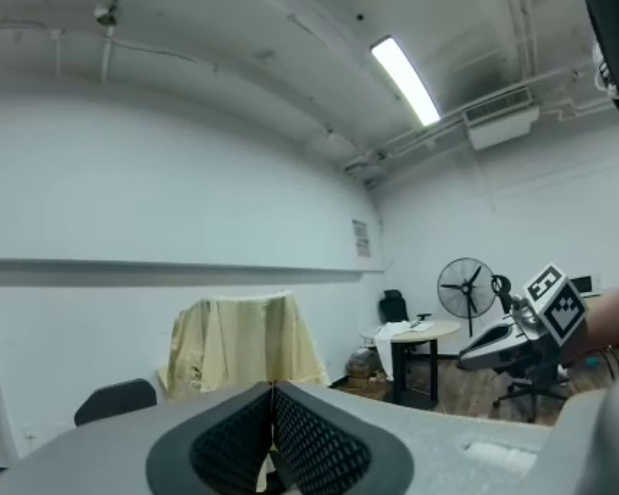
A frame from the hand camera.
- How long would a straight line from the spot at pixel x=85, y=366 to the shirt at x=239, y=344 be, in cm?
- 131.5 centimeters
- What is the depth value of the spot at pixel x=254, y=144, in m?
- 2.190 meters
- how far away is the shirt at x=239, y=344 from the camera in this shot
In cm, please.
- 51.7 centimeters
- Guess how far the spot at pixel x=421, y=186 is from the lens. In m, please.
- 3.388 meters
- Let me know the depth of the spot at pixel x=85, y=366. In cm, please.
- 80.6 centimeters
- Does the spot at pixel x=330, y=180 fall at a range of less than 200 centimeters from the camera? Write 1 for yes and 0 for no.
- 0
